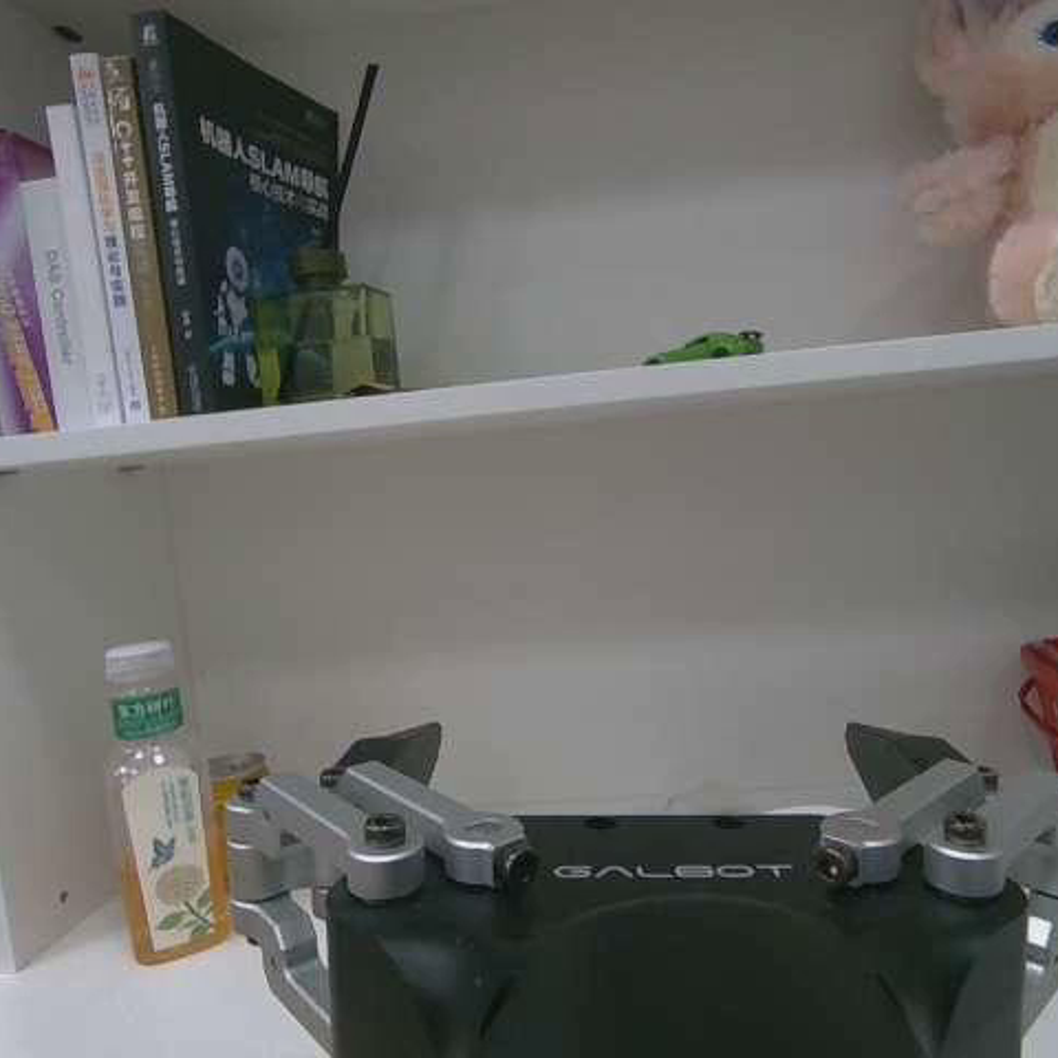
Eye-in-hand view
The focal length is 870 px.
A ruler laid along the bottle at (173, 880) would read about 206 millimeters.
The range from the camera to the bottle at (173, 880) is 556 millimeters.
